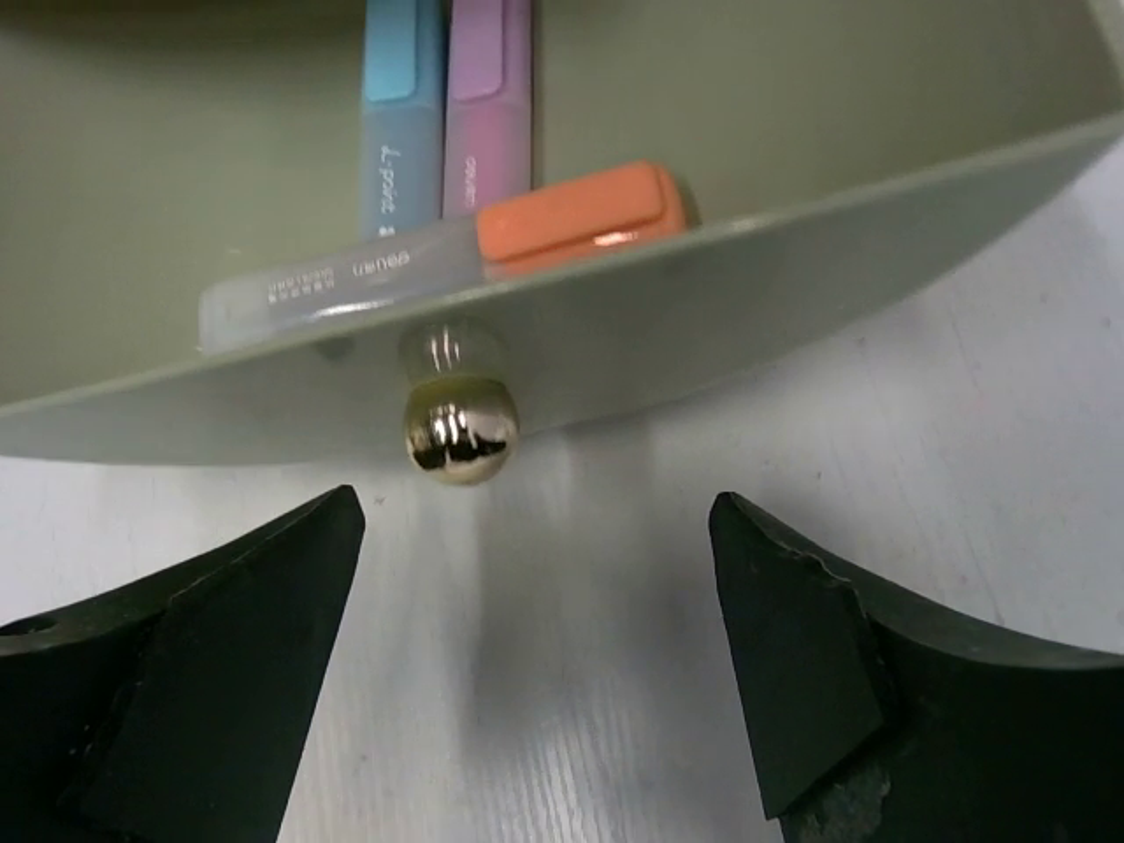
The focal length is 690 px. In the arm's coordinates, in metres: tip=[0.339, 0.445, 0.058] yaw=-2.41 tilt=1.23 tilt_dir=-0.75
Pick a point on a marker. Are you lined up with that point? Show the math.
Marker: pixel (489, 36)
Where the gripper would land, going straight down: (533, 508)
Error right in the image: about -0.012 m
Error up in the image: about 0.128 m
Image right, in the arm's axes = (cos(yaw), sin(yaw)) = (cos(-2.41), sin(-2.41)) = (-0.744, -0.668)
Image up, in the arm's axes = (-sin(yaw), cos(yaw)) = (0.668, -0.744)
Move = error right * image right + error up * image up = -0.012 * (-0.744, -0.668) + 0.128 * (0.668, -0.744) = (0.094, -0.087) m
Goal = tip + move = (0.339, 0.445) + (0.094, -0.087) = (0.433, 0.358) m
Distance to move = sqrt(0.094^2 + (-0.087)^2) = 0.128 m
Lined up (within 0.02 m)? 0.128 >= 0.02, so no
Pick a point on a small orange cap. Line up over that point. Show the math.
Small orange cap: pixel (626, 206)
Where the gripper would land, going straight down: (533, 508)
Error right in the image: about 0.025 m
Error up in the image: about 0.059 m
Image right, in the arm's axes = (cos(yaw), sin(yaw)) = (cos(-2.41), sin(-2.41)) = (-0.744, -0.668)
Image up, in the arm's axes = (-sin(yaw), cos(yaw)) = (0.668, -0.744)
Move = error right * image right + error up * image up = 0.025 * (-0.744, -0.668) + 0.059 * (0.668, -0.744) = (0.021, -0.061) m
Goal = tip + move = (0.339, 0.445) + (0.021, -0.061) = (0.360, 0.384) m
Distance to move = sqrt(0.021^2 + (-0.061)^2) = 0.065 m
Already lined up (within 0.02 m)? 0.065 >= 0.02, so no
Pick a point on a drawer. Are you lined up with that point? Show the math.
Drawer: pixel (852, 144)
Where the gripper would land, going straight down: (533, 508)
Error right in the image: about 0.071 m
Error up in the image: about 0.065 m
Image right, in the arm's axes = (cos(yaw), sin(yaw)) = (cos(-2.41), sin(-2.41)) = (-0.744, -0.668)
Image up, in the arm's axes = (-sin(yaw), cos(yaw)) = (0.668, -0.744)
Move = error right * image right + error up * image up = 0.071 * (-0.744, -0.668) + 0.065 * (0.668, -0.744) = (-0.009, -0.096) m
Goal = tip + move = (0.339, 0.445) + (-0.009, -0.096) = (0.330, 0.349) m
Distance to move = sqrt((-0.009)^2 + (-0.096)^2) = 0.096 m
Lined up (within 0.02 m)? 0.096 >= 0.02, so no
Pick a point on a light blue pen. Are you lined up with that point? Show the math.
Light blue pen: pixel (404, 51)
Where the gripper would land, going straight down: (533, 508)
Error right in the image: about -0.036 m
Error up in the image: about 0.128 m
Image right, in the arm's axes = (cos(yaw), sin(yaw)) = (cos(-2.41), sin(-2.41)) = (-0.744, -0.668)
Image up, in the arm's axes = (-sin(yaw), cos(yaw)) = (0.668, -0.744)
Move = error right * image right + error up * image up = -0.036 * (-0.744, -0.668) + 0.128 * (0.668, -0.744) = (0.112, -0.071) m
Goal = tip + move = (0.339, 0.445) + (0.112, -0.071) = (0.451, 0.374) m
Distance to move = sqrt(0.112^2 + (-0.071)^2) = 0.133 m
Lined up (within 0.02 m)? 0.133 >= 0.02, so no
